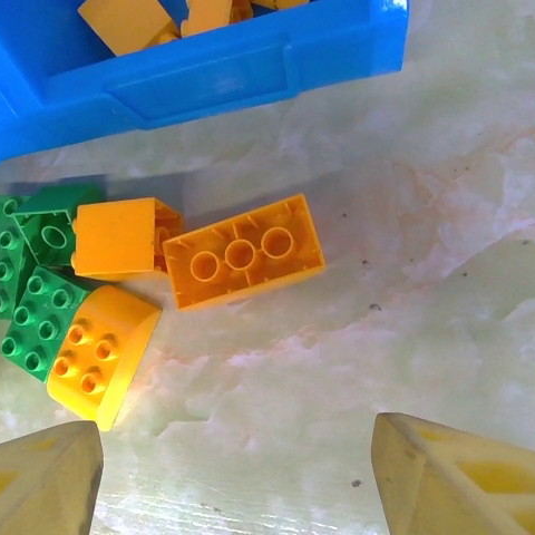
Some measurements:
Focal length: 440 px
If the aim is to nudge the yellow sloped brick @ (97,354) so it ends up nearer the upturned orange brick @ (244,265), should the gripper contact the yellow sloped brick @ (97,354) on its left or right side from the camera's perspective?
Left
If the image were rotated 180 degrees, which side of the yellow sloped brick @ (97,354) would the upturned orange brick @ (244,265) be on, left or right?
Left
